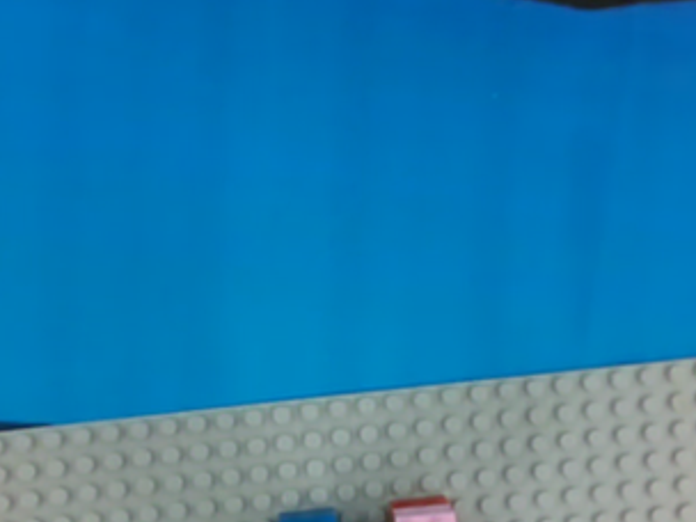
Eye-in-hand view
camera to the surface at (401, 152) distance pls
Depth: 29.3 centimetres.
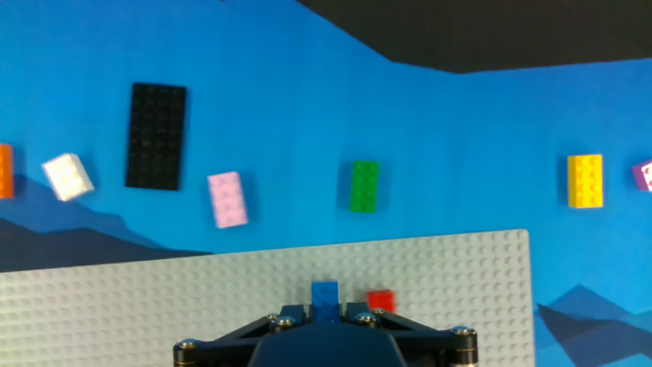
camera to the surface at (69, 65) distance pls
Depth: 27.9 centimetres.
